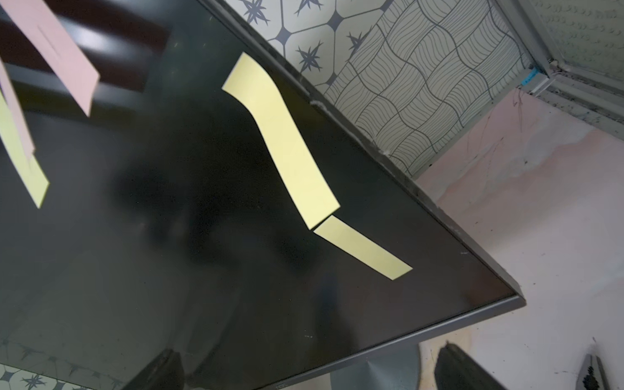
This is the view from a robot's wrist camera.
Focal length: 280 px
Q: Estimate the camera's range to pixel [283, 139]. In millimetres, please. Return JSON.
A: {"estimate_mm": 121}
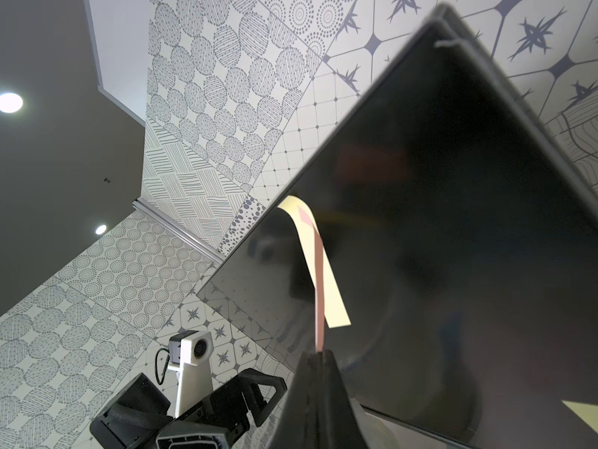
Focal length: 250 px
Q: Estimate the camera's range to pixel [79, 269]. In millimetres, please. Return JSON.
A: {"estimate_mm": 832}
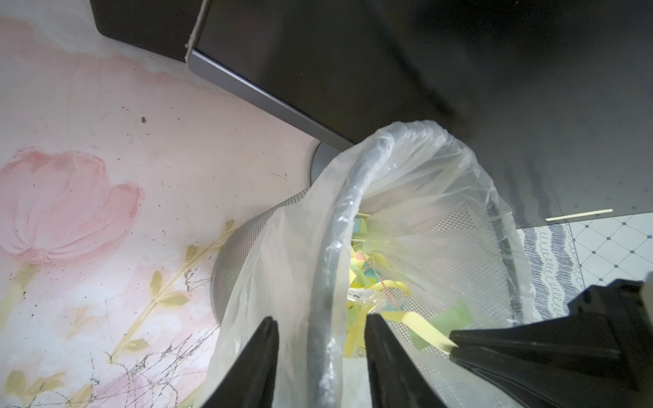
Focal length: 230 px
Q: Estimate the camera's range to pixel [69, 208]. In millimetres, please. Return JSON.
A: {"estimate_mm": 233}
